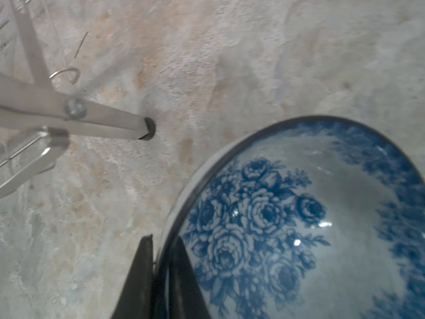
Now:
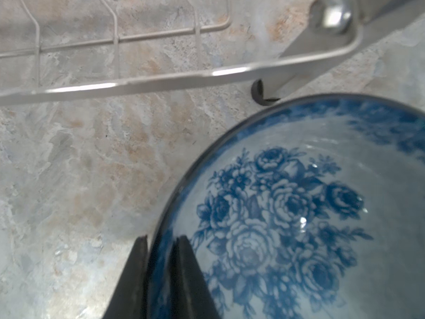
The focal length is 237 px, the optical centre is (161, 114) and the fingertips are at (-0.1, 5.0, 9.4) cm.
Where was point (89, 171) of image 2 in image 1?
[56, 235]
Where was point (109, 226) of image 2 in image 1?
[78, 270]
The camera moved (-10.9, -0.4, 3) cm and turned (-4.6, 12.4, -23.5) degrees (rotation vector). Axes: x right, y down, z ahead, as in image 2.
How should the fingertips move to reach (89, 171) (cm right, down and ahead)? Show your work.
Same point in image 1: (56, 235)
Lens distortion: small
Corrected for the turn = (56, 235) rotated by (4.6, -12.4, 23.5) degrees = (-50, 160)
Parallax in x = -50 - 89 = -139 px
Pixels from centre = -50 - 161 = -211 px
Depth = (focal length · move right - pixels from centre · move ahead) / parallax = (237 · (-10.9) - (-211) · 3) / (-139) = (-2583.3 - (-633)) / (-139) = -1950.3 / (-139) = 14.0 cm
Right of the camera ≈ -4.2 cm
Down from the camera ≈ 3.1 cm
Offset = (right, down, depth) - fingertips = (-4.2, 3.1, 14.0) - (-0.1, 5.0, 9.4) = (-4.1, -1.9, 4.6) cm
If I closed now, would that point be between the fingertips? no
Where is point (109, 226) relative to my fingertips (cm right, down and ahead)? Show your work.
Same point in image 1: (78, 270)
Lens distortion: small
Corrected for the turn = (78, 270) rotated by (4.6, -12.4, 23.5) degrees = (-38, 203)
Parallax in x = -38 - 109 = -147 px
Pixels from centre = -38 - 161 = -199 px
Depth = (focal length · move right - pixels from centre · move ahead) / parallax = (237 · (-10.9) - (-199) · 3) / (-147) = (-2583.3 - (-597)) / (-147) = -1986.3 / (-147) = 13.5 cm
Right of the camera ≈ -3.0 cm
Down from the camera ≈ 6.0 cm
Offset = (right, down, depth) - fingertips = (-3.0, 6.0, 13.5) - (-0.1, 5.0, 9.4) = (-2.9, 1.0, 4.1) cm
If I closed now, would that point be between the fingertips? no
